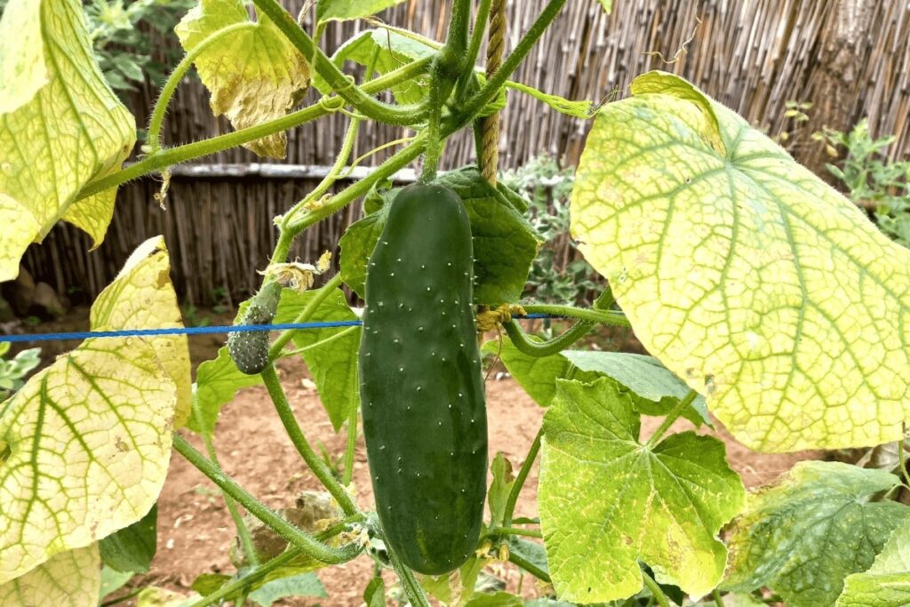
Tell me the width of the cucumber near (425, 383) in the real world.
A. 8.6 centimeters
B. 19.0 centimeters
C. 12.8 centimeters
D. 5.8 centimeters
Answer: D
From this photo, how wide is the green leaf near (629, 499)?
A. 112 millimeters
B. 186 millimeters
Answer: A
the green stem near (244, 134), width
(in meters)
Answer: 0.007 meters
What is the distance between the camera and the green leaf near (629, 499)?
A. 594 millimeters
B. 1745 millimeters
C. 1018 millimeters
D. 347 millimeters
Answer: A
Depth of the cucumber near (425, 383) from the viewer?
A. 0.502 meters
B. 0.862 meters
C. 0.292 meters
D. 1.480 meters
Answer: A
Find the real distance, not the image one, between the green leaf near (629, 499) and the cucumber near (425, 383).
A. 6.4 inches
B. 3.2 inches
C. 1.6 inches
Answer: A
